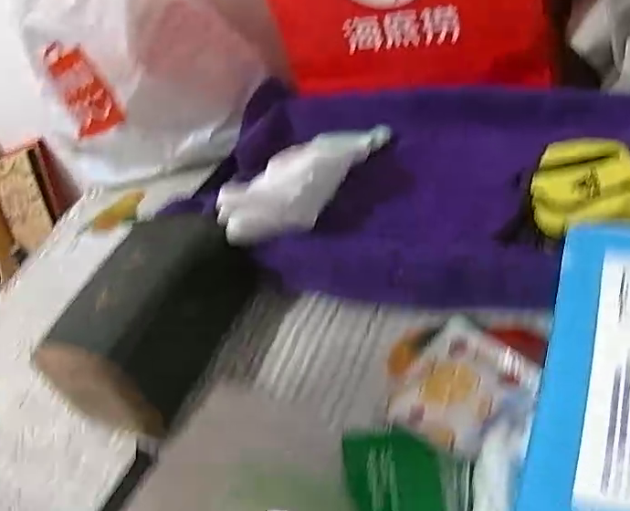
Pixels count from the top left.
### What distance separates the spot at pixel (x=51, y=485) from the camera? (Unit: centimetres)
29.2 cm

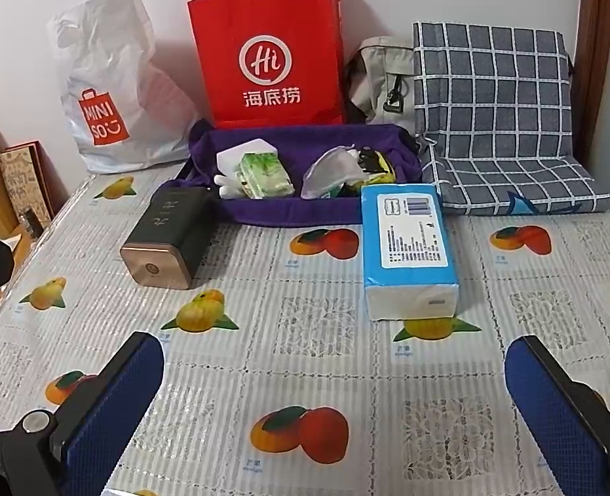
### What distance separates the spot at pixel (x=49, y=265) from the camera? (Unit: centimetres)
52.1 cm

